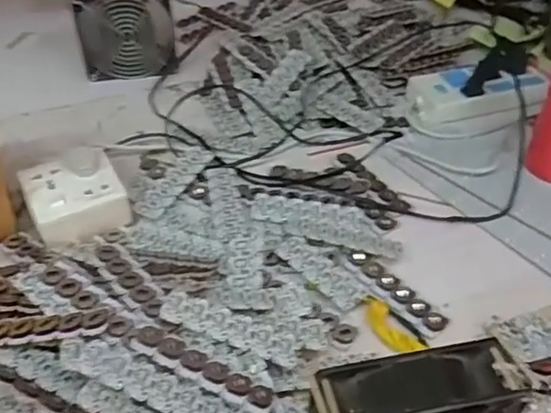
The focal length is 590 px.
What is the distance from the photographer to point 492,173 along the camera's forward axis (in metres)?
0.64

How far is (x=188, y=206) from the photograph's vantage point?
1.974 ft

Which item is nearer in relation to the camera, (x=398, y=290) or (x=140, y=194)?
(x=398, y=290)

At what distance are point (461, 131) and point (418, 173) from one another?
0.08 metres

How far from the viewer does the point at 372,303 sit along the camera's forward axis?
496 mm

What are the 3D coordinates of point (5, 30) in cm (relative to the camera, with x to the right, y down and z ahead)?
(-39.4, -25.6, 86.6)

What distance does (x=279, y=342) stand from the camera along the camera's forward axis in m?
0.45

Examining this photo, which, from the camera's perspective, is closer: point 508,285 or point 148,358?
point 148,358

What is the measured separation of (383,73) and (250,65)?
169 mm

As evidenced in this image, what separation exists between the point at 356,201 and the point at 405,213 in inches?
2.00

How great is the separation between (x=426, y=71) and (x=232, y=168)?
30.1cm

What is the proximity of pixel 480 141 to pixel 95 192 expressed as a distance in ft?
1.38

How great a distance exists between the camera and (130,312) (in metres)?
0.45

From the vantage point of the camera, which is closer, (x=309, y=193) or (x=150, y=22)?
(x=309, y=193)

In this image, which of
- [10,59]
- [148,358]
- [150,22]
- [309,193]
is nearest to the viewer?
[148,358]

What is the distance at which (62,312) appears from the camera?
0.44 m

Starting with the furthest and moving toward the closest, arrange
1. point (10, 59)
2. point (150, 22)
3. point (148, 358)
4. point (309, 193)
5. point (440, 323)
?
point (10, 59) > point (150, 22) > point (309, 193) > point (440, 323) > point (148, 358)

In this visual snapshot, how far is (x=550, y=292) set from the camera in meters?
0.53

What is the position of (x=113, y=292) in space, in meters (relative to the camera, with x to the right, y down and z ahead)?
(-0.128, 0.068, 0.464)

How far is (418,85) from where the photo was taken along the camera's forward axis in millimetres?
737

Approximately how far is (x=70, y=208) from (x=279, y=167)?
8.70 inches

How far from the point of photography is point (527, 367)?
45.8 centimetres

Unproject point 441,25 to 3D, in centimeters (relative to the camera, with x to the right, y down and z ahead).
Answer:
(24.4, -26.7, 88.9)
